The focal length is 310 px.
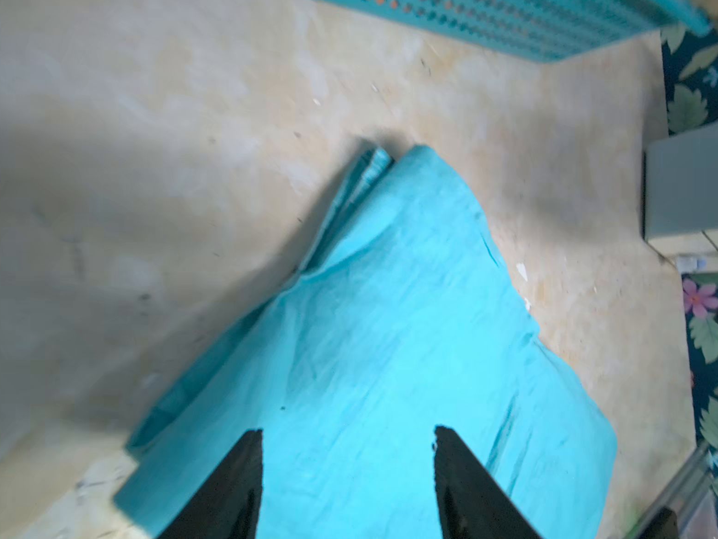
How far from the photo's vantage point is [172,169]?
0.447 feet

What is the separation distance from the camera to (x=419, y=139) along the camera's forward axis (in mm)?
212

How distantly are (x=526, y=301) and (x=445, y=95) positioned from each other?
0.568 feet

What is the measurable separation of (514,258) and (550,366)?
84mm

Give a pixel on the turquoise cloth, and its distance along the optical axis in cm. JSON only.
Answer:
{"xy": [381, 325], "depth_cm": 15.4}

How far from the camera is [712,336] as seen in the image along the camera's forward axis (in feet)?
1.757

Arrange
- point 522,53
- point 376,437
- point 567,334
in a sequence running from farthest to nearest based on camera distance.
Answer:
1. point 567,334
2. point 522,53
3. point 376,437

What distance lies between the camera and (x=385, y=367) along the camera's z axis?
15.4cm

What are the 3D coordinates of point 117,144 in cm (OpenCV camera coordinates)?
(-9.9, -4.8, 12.6)

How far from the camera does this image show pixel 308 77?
0.562ft

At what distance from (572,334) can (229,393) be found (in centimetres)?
32.4

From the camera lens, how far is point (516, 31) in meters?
0.231

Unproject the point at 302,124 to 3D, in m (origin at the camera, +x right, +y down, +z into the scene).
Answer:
(-0.031, -0.074, 0.168)

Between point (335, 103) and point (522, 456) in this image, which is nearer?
point (335, 103)

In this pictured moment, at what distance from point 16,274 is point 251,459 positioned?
108 mm

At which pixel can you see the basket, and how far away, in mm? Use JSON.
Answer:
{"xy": [525, 20], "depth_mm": 216}

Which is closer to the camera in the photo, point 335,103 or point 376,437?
point 376,437

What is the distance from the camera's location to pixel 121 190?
127 mm

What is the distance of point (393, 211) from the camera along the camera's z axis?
0.520ft
